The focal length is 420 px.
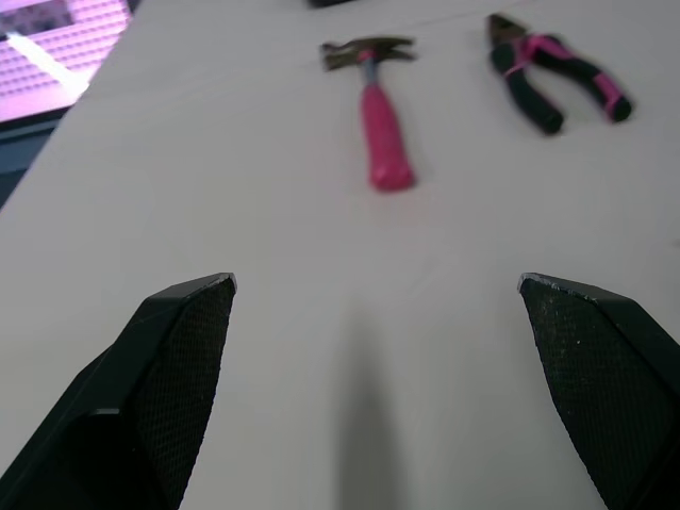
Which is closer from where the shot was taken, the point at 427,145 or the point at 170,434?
the point at 170,434

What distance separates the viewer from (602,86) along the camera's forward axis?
0.24 meters

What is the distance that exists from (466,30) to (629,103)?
6.03 inches

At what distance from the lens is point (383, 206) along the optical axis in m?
0.21

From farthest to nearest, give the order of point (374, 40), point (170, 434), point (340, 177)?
point (374, 40) > point (340, 177) > point (170, 434)

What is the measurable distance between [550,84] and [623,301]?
0.762 ft

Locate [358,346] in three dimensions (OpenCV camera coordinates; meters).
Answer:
(0.007, 0.035, 0.160)

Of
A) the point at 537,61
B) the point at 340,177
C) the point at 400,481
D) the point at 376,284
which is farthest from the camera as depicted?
the point at 537,61

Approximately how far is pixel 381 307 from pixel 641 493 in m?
0.11

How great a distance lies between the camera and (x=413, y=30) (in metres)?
0.35

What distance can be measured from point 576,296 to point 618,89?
8.38 inches

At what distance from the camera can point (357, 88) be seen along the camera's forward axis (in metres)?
0.29

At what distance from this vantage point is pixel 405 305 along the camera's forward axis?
168mm

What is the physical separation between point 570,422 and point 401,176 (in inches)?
6.27

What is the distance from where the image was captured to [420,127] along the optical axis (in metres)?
0.25

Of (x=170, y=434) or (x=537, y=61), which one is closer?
(x=170, y=434)

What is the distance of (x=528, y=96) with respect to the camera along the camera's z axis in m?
0.24

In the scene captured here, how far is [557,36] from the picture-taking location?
276 millimetres

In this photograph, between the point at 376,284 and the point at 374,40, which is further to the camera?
the point at 374,40

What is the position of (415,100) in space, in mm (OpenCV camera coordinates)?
(50, -101, 273)

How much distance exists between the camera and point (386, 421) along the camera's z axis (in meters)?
0.14

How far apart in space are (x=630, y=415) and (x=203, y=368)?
7.2 centimetres

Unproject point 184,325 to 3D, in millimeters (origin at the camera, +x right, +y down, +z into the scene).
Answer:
(-26, 12, 71)
